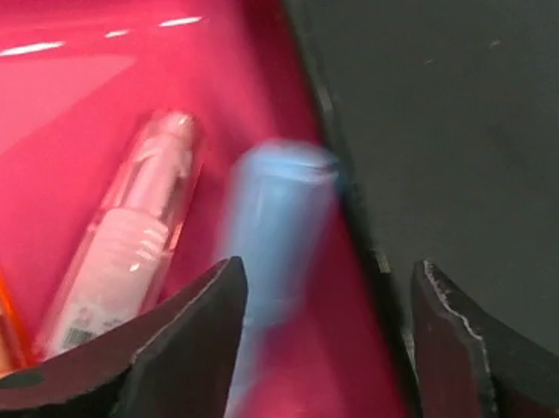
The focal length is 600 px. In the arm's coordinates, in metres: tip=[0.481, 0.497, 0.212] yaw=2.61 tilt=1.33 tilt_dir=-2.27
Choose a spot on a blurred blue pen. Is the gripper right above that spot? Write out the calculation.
Blurred blue pen: pixel (275, 231)
Going straight down, the gripper lands at: (273, 298)
Offset right in the image ≈ -0.006 m
Offset up in the image ≈ 0.015 m
Image right, in the arm's axes = (cos(yaw), sin(yaw)) = (cos(2.61), sin(2.61)) = (-0.862, 0.507)
Image up, in the arm's axes = (-sin(yaw), cos(yaw)) = (-0.507, -0.862)
Move = offset right · image right + offset up · image up = -0.006 · (-0.862, 0.507) + 0.015 · (-0.507, -0.862) = (-0.002, -0.016) m
Target = tip + move = (0.481, 0.497) + (-0.002, -0.016) = (0.479, 0.481) m
Distance to move = √((-0.002)² + (-0.016)²) = 0.016 m
Lined up (within 0.02 m)? 0.016 < 0.02, so yes
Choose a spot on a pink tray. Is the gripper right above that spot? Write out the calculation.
Pink tray: pixel (46, 63)
Going straight down, the gripper lands at: (273, 298)
Offset right in the image ≈ -0.070 m
Offset up in the image ≈ 0.066 m
Image right, in the arm's axes = (cos(yaw), sin(yaw)) = (cos(2.61), sin(2.61)) = (-0.862, 0.507)
Image up, in the arm's axes = (-sin(yaw), cos(yaw)) = (-0.507, -0.862)
Move = offset right · image right + offset up · image up = -0.070 · (-0.862, 0.507) + 0.066 · (-0.507, -0.862) = (0.027, -0.092) m
Target = tip + move = (0.481, 0.497) + (0.027, -0.092) = (0.508, 0.405) m
Distance to move = √(0.027² + (-0.092)²) = 0.096 m
Lined up (within 0.02 m)? 0.096 ≥ 0.02, so no
